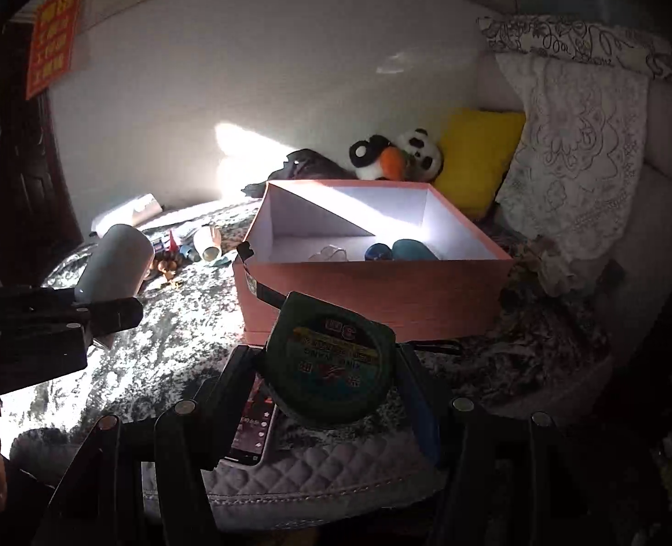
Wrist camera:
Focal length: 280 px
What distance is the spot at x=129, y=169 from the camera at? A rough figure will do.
About 76 cm.
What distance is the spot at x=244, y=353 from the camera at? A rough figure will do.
About 10 cm.
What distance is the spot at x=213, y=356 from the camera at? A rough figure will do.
About 33 cm.
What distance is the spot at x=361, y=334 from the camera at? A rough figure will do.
About 11 cm.
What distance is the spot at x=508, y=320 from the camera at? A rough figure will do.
About 40 cm.
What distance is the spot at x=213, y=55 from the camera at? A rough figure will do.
About 64 cm.
